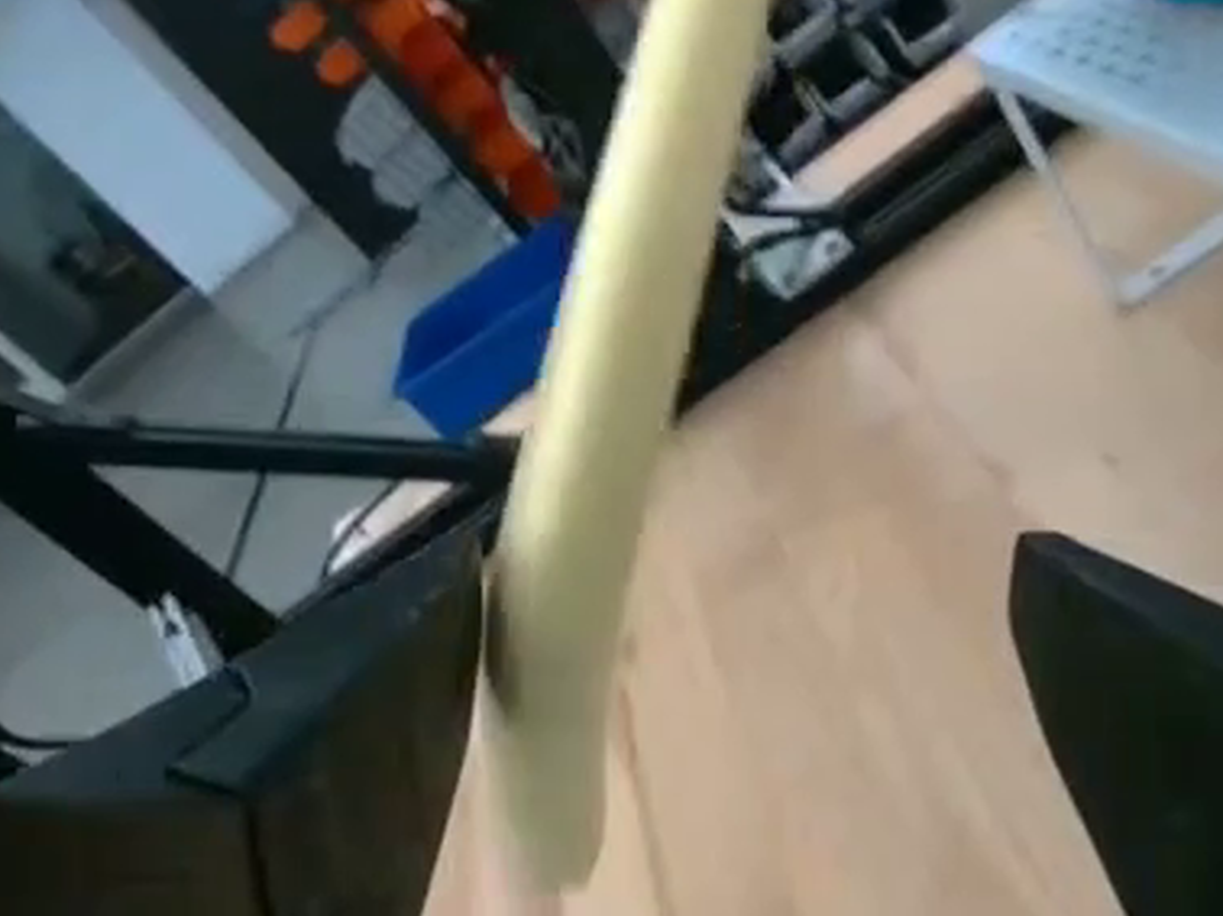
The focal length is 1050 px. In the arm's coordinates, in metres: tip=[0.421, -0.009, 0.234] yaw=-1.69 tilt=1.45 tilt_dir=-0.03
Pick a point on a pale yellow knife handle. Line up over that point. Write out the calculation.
Pale yellow knife handle: pixel (648, 231)
Spot straight below the gripper: below the picture
Error right in the picture: about 0.009 m
Error up in the picture: about 0.023 m
Picture right, in the arm's axes = (cos(yaw), sin(yaw)) = (cos(-1.69), sin(-1.69)) = (-0.119, -0.993)
Picture up, in the arm's axes = (-sin(yaw), cos(yaw)) = (0.993, -0.119)
Move = error right * picture right + error up * picture up = 0.009 * (-0.119, -0.993) + 0.023 * (0.993, -0.119) = (0.022, -0.012) m
Target = tip + move = (0.421, -0.009) + (0.022, -0.012) = (0.443, -0.021) m
Length of the move = sqrt(0.022^2 + (-0.012)^2) = 0.025 m
Lined up to begin with (within 0.02 m)? 0.025 >= 0.02, so no
